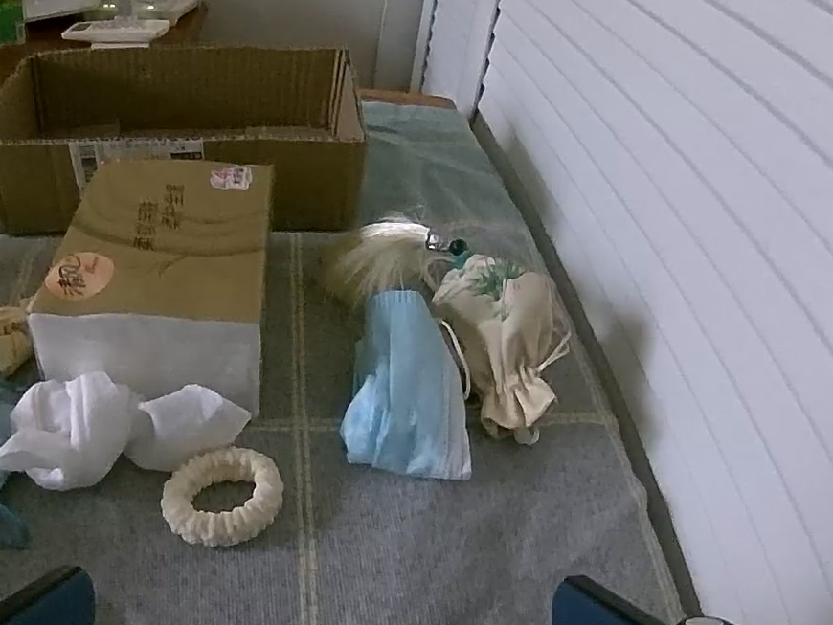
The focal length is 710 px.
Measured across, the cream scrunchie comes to 4.9 cm.
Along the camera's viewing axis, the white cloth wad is 25.9 cm out.
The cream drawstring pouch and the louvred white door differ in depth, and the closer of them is the louvred white door.
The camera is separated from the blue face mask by 28.7 cm.
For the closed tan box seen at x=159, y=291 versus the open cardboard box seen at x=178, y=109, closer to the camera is the closed tan box.
